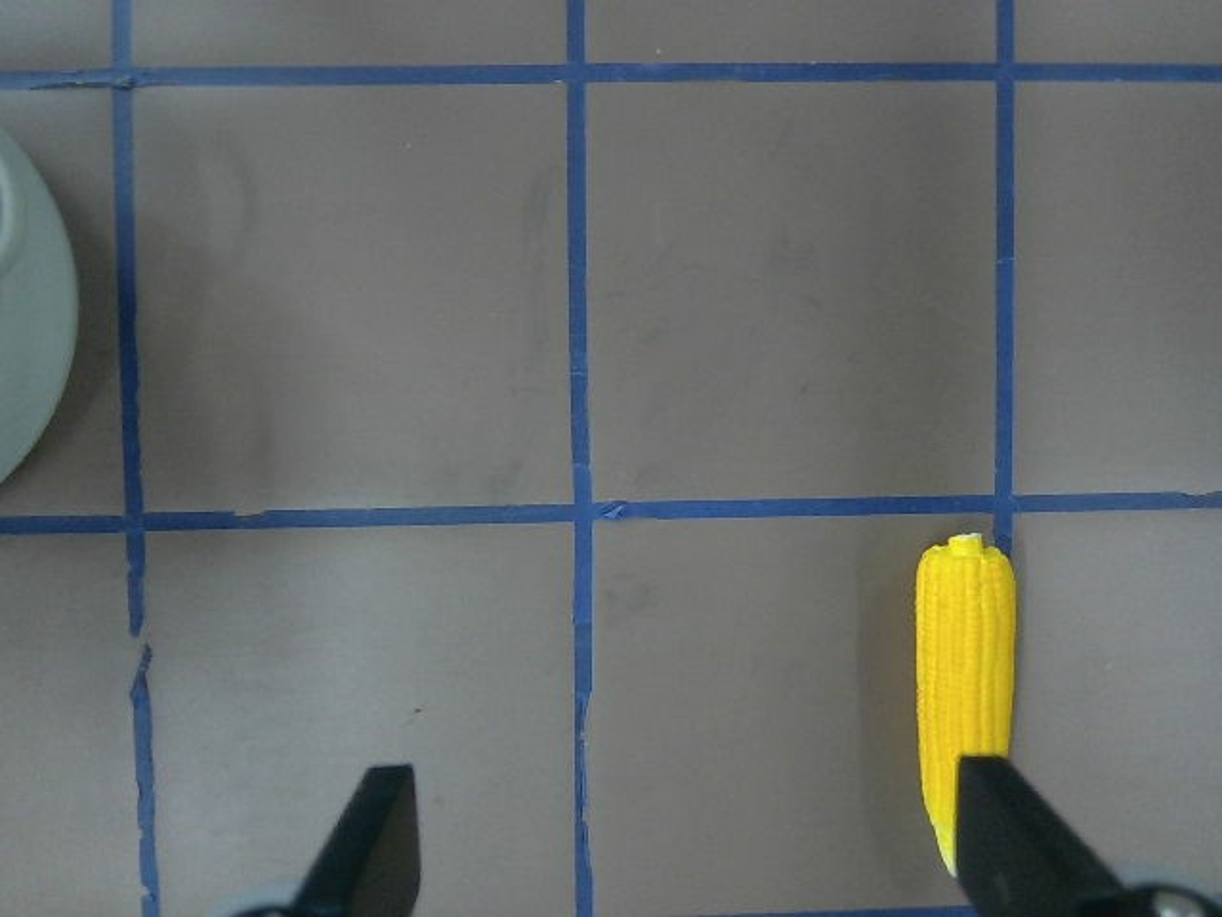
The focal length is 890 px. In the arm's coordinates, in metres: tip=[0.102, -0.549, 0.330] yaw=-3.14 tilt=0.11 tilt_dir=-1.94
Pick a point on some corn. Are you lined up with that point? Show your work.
Corn: pixel (965, 577)
Spot straight below the gripper: (618, 566)
Error right in the picture ≈ 0.177 m
Error up in the picture ≈ -0.005 m
Picture right, in the arm's axes = (cos(yaw), sin(yaw)) = (cos(-3.14), sin(-3.14)) = (-1.000, -0.002)
Picture up, in the arm's axes = (-sin(yaw), cos(yaw)) = (0.002, -1.000)
Move = error right × picture right + error up × picture up = 0.177 × (-1.000, -0.002) + (-0.005) × (0.002, -1.000) = (-0.177, 0.005) m
Target = tip + move = (0.102, -0.549) + (-0.177, 0.005) = (-0.075, -0.544) m
Length of the move = √((-0.177)² + 0.005²) = 0.177 m
Lined up (within 0.02 m)? 0.177 ≥ 0.02, so no
